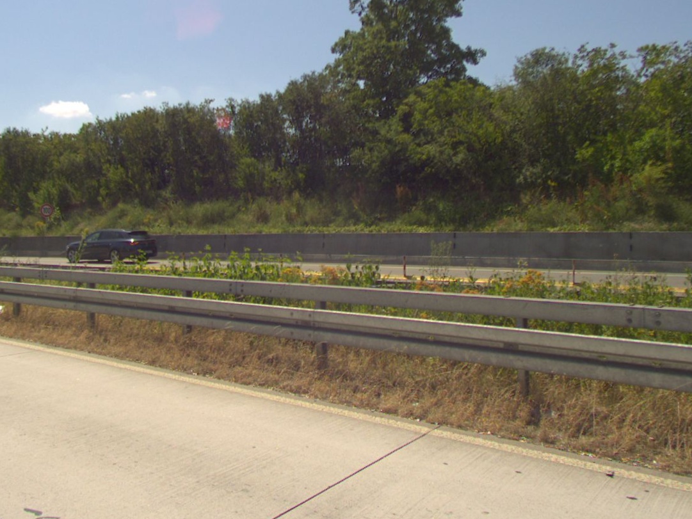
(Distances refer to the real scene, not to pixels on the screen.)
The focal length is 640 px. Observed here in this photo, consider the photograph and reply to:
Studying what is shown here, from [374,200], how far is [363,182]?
1.97 metres

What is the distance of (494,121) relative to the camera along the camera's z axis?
23.0 metres

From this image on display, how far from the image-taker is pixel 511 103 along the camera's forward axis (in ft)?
81.5

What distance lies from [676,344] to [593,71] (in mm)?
18935

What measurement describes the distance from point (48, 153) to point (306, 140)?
58.1ft

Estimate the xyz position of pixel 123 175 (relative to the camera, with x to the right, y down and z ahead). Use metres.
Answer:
(-12.25, -4.49, 33.67)

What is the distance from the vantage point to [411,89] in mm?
26492

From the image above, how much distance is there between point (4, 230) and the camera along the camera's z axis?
35829 millimetres

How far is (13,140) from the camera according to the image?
38380 millimetres

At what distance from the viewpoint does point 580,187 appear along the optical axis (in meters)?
22.7

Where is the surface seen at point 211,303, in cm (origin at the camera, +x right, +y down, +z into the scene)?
(-148, 47, 690)

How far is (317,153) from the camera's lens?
28.7 m

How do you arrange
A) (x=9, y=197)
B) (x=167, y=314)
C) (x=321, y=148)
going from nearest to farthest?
(x=167, y=314) < (x=321, y=148) < (x=9, y=197)

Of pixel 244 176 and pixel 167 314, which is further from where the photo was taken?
pixel 244 176

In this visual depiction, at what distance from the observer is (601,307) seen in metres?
5.14

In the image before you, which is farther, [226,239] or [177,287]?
[226,239]

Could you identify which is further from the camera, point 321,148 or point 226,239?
point 321,148

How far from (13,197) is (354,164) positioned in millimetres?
24013

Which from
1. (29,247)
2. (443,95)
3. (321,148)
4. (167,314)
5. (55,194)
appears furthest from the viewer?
(55,194)

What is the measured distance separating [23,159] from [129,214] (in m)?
13.4

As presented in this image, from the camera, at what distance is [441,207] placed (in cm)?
2289

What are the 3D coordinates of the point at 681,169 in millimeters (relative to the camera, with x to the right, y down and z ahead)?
(10182, -2736, 21420)

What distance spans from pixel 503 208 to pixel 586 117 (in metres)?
4.42
